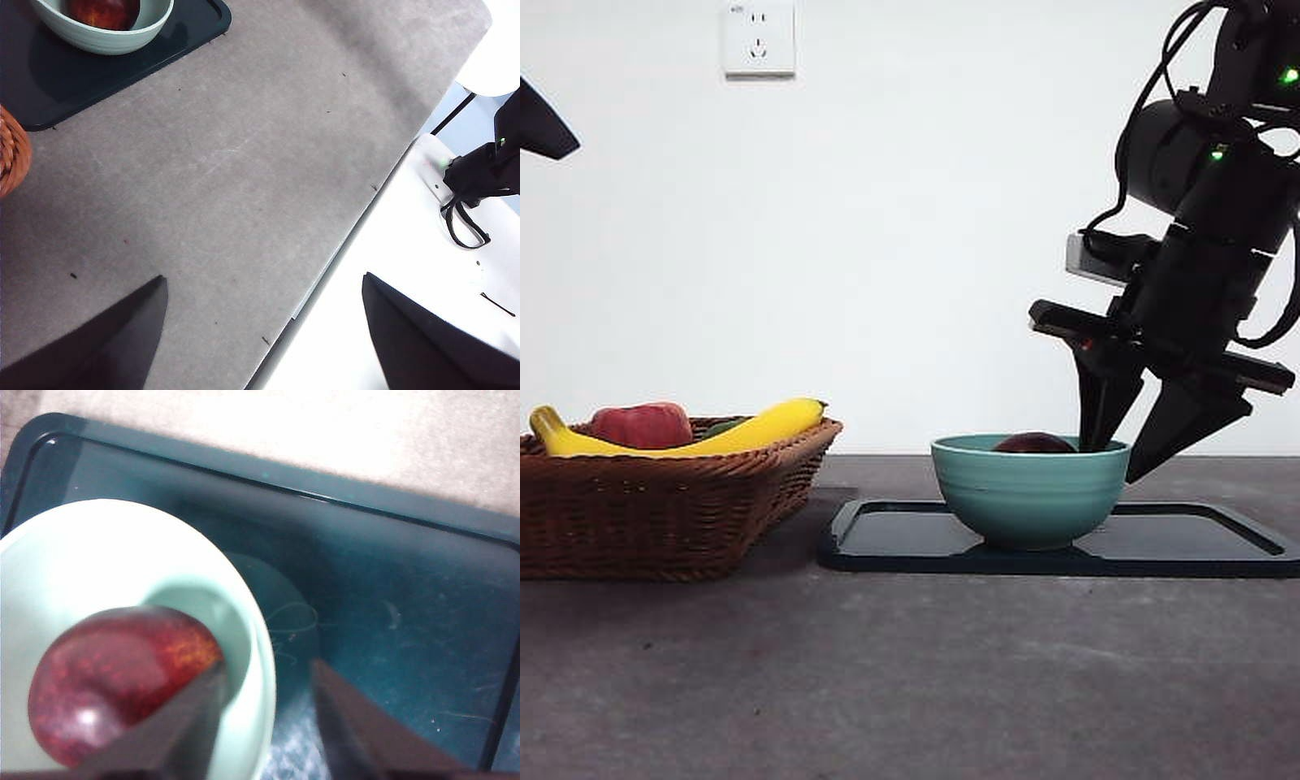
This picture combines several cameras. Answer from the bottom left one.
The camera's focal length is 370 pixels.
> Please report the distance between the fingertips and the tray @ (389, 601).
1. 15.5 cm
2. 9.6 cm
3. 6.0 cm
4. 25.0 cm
3
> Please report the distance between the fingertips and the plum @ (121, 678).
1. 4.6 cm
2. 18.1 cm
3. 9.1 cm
1
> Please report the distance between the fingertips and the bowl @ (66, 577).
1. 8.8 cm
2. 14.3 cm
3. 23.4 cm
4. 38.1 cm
1
